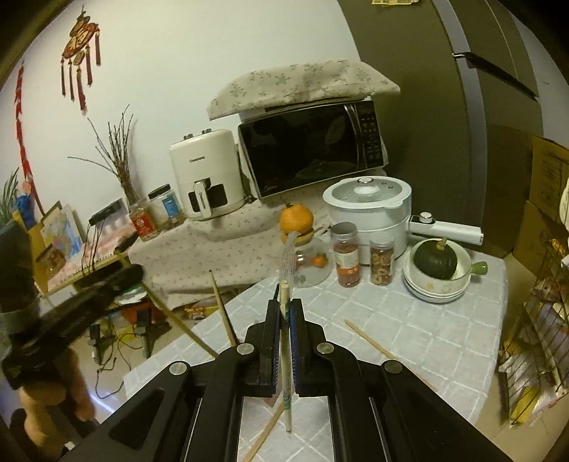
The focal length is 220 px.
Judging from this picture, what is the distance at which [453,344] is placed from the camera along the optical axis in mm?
292

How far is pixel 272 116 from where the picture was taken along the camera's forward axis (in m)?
0.543

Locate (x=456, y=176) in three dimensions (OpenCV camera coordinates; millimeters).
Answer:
(557, -240, 527)

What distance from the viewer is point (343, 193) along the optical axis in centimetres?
54.3

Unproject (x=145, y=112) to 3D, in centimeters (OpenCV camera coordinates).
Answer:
(-62.5, -61.3, 68.4)

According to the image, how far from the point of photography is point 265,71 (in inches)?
18.24

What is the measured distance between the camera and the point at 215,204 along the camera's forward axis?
0.695m

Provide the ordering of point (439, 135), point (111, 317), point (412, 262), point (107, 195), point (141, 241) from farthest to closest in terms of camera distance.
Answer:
point (111, 317) > point (107, 195) > point (141, 241) > point (439, 135) > point (412, 262)

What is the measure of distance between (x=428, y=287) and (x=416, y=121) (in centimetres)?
62.3

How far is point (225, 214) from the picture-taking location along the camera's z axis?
0.726m

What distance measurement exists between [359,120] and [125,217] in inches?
44.33

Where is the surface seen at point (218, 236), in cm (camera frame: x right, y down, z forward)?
(-23.4, -4.7, 74.1)

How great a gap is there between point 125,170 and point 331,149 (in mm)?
866

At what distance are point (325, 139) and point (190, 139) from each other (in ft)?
1.402

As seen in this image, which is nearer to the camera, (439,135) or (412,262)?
(412,262)

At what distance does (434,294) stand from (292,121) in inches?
22.65

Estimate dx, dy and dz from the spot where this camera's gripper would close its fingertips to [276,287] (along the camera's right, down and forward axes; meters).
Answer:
(-0.026, 0.059, 0.427)

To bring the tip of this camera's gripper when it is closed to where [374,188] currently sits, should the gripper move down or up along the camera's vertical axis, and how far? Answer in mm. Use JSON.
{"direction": "up", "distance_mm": 191}

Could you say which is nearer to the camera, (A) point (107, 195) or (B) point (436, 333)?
(B) point (436, 333)

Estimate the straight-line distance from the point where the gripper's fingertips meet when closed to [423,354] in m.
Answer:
0.339

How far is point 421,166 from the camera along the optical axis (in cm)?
67.9

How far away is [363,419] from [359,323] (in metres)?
0.401

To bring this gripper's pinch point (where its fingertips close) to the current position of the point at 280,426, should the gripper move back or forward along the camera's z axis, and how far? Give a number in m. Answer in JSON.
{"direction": "forward", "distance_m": 0.143}

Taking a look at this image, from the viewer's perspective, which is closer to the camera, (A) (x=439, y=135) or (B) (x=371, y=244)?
(B) (x=371, y=244)

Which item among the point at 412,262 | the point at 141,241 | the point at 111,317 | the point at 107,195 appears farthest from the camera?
the point at 111,317

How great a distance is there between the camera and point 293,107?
0.541 metres

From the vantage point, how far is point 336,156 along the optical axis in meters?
0.631
